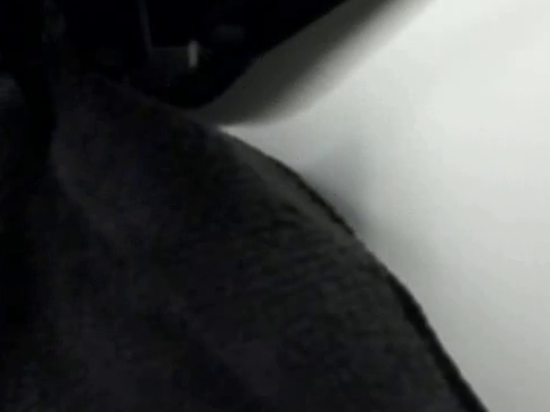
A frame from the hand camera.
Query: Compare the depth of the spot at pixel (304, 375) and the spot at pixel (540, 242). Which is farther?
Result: spot at pixel (540, 242)
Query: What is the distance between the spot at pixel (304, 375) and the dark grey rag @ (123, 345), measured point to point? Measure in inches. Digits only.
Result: 1.3
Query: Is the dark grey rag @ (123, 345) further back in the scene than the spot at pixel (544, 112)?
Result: No.
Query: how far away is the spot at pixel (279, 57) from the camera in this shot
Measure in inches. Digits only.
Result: 7.1
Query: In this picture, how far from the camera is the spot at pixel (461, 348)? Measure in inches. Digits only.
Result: 6.3
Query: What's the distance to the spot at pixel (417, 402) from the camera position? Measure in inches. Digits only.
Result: 5.6
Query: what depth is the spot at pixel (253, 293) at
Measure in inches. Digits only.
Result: 5.6
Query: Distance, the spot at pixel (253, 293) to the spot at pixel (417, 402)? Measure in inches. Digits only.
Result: 1.3
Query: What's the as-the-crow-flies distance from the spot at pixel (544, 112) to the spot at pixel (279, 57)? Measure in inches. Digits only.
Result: 2.2
